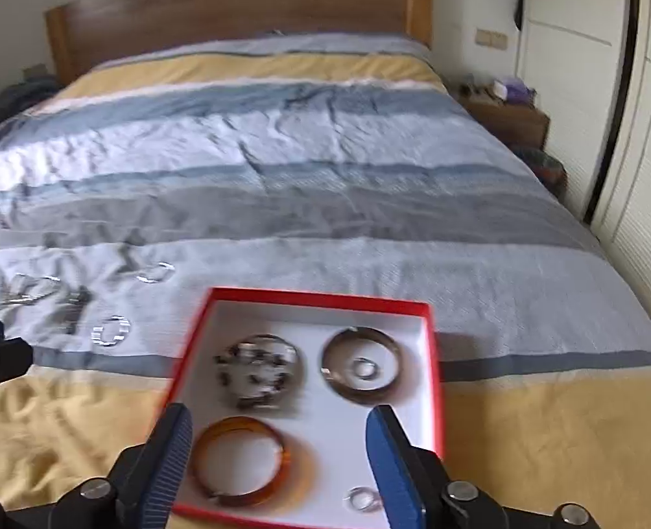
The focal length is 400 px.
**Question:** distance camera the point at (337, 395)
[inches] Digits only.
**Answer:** 12.6

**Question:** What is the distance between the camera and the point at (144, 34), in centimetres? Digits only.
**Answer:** 154.2

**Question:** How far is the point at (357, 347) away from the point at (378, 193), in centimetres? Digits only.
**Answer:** 30.2

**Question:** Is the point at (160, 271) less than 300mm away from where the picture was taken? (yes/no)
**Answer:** No

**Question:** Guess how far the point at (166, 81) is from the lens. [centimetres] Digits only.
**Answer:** 127.5

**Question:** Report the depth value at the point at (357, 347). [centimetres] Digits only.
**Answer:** 35.9

